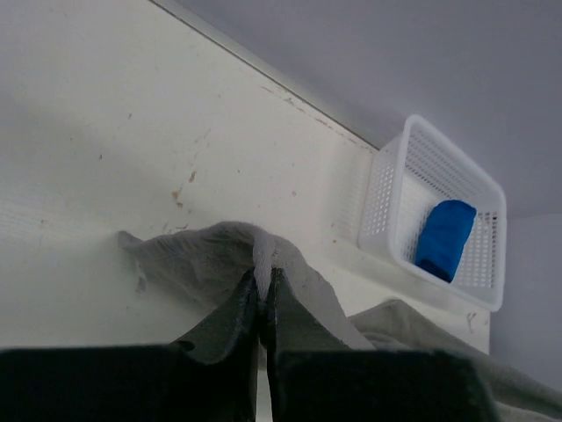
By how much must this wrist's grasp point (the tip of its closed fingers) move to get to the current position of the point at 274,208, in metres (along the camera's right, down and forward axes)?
(-0.010, -0.032, 0.360)

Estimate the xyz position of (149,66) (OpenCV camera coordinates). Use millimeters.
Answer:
(-173, -186, 429)

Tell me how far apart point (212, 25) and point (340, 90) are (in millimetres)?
221

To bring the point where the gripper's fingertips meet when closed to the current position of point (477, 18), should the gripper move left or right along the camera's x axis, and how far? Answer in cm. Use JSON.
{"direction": "right", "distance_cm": 23.4}

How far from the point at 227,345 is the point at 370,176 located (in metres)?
0.599

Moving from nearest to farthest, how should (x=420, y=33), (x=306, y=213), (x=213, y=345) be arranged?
(x=213, y=345), (x=420, y=33), (x=306, y=213)

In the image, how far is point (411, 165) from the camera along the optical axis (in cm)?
67.5

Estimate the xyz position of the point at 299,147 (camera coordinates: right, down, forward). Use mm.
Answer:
(21, -107, 552)

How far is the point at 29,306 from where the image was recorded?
329 millimetres

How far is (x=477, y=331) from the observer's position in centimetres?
78.8

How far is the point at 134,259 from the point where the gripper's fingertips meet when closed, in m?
0.294

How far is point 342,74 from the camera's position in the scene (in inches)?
21.04

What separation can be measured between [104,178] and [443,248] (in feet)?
1.858

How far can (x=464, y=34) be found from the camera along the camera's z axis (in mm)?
426

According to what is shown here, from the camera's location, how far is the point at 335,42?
48.1 cm

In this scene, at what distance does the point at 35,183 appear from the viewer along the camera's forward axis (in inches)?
13.58

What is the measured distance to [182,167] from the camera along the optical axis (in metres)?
0.436

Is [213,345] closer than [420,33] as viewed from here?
Yes

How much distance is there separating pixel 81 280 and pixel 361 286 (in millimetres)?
420

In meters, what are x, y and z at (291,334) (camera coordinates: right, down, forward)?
(0.001, 0.027, 0.077)

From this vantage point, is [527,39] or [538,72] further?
[538,72]

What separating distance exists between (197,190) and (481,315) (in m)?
0.737

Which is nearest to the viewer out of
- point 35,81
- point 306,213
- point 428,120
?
point 35,81

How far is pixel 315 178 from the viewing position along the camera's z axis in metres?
0.562

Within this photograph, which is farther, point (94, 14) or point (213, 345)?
point (94, 14)

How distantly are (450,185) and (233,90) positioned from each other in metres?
0.487

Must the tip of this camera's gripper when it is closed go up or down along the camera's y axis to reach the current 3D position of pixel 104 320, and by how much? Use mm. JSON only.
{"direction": "down", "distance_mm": 90}
